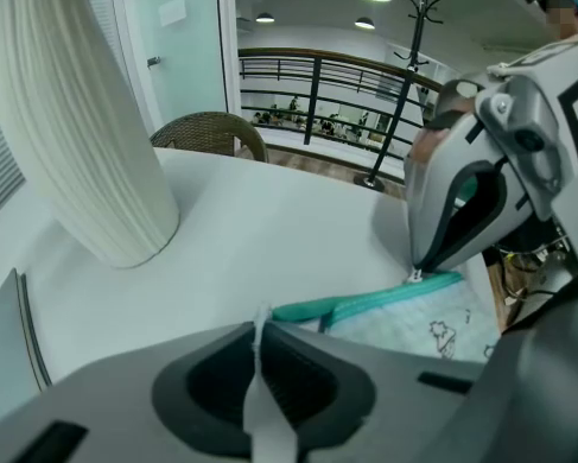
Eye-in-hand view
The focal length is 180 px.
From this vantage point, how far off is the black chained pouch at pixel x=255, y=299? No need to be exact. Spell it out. no black chained pouch visible
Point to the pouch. x=415, y=324
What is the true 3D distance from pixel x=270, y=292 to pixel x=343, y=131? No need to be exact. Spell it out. two thousand one hundred sixty-two millimetres
